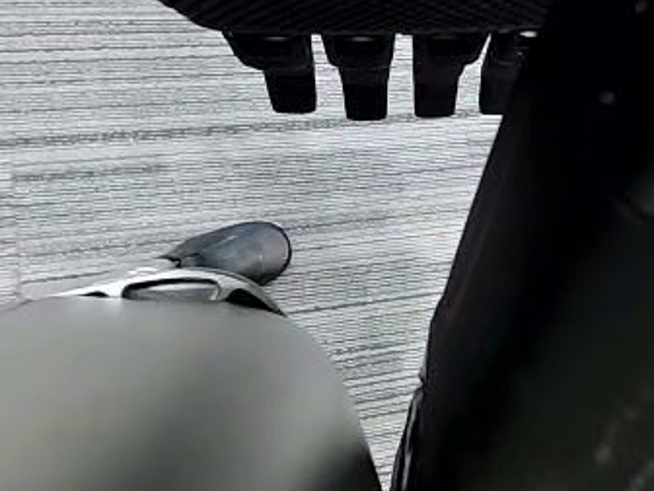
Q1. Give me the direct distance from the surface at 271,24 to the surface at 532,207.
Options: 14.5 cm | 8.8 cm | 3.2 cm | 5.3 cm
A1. 5.3 cm

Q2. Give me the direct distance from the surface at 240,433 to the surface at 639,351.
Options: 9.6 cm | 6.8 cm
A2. 9.6 cm

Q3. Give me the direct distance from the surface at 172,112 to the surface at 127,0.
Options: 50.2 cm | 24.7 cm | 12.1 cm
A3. 12.1 cm

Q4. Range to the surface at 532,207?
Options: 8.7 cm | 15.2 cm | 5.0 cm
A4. 5.0 cm

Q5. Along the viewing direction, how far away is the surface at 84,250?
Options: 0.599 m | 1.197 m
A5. 0.599 m

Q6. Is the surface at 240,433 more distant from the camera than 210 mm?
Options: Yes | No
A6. No

